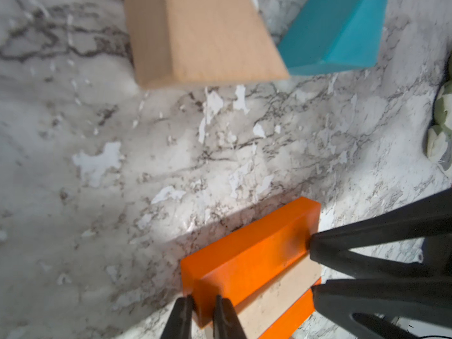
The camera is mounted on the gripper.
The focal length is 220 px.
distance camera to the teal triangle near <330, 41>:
7.7 cm
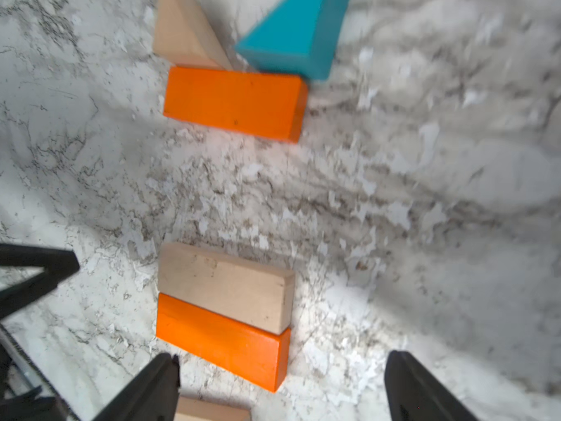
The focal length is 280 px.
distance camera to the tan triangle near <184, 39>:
14.5 cm
